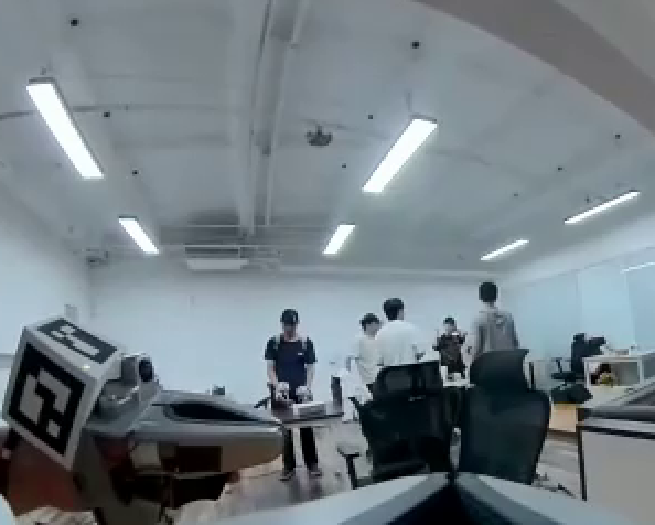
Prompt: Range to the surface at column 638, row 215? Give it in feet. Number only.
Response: 12.4

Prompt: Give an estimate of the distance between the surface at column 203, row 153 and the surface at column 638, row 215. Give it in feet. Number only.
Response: 20.3

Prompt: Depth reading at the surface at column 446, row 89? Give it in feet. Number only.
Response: 10.2

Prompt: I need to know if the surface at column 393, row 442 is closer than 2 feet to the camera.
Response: No.

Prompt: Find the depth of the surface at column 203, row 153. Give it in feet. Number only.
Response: 13.3

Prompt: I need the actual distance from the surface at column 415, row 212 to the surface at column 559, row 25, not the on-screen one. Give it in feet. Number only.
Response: 16.6

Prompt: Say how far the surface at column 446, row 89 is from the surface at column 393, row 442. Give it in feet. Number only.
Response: 10.6

